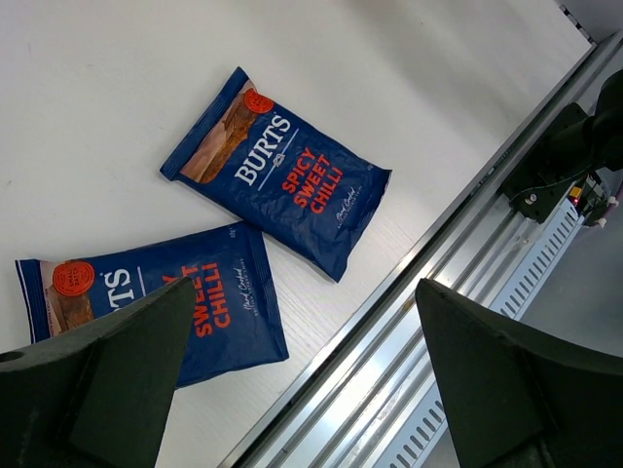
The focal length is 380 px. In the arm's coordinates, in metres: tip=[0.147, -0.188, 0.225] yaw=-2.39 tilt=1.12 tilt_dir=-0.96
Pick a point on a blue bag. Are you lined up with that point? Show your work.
Blue bag: at (249, 155)
Where the gripper would land if lowered straight down: (245, 309)
Offset right in the image ≈ -0.005 m
Offset up in the image ≈ 0.144 m
Image right, in the arm's axes = (cos(yaw), sin(yaw)) = (cos(-2.39), sin(-2.39)) = (-0.731, -0.683)
Image up, in the arm's axes = (-sin(yaw), cos(yaw)) = (0.683, -0.731)
Move = offset right × image right + offset up × image up = -0.005 × (-0.731, -0.683) + 0.144 × (0.683, -0.731) = (0.102, -0.102) m
Target = tip + move = (0.147, -0.188) + (0.102, -0.102) = (0.249, -0.290) m
Length of the move = √(0.102² + (-0.102)²) = 0.144 m
Lined up (within 0.02 m)? 0.144 ≥ 0.02, so no
